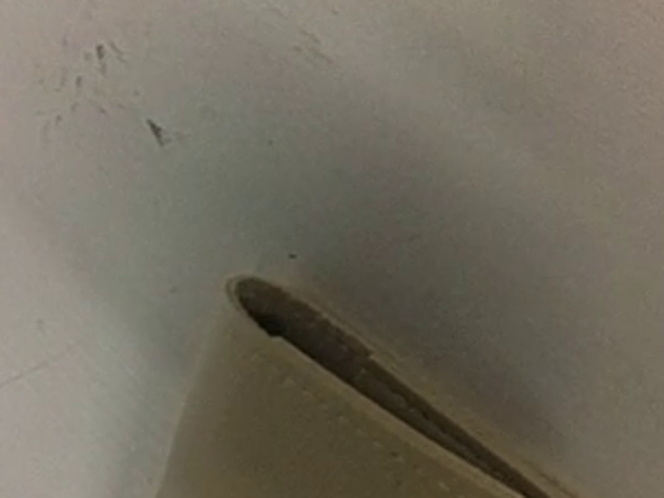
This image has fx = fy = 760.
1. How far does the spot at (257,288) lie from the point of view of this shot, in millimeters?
about 123 mm
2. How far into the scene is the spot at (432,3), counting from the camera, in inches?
about 3.9 in
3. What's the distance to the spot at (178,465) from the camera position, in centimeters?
about 12.2 cm
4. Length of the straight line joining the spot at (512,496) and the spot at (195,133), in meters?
about 0.076 m
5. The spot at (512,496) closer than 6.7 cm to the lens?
no
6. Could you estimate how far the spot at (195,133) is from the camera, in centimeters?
about 12.6 cm
